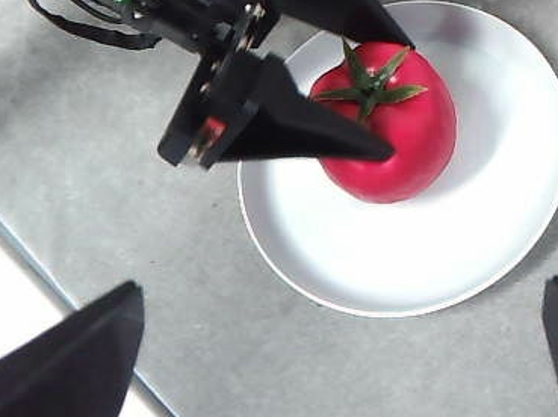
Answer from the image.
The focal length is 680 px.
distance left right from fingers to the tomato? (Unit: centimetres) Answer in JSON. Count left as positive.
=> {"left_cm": -3.1}
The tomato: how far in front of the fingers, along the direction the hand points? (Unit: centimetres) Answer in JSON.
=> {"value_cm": 20.2}
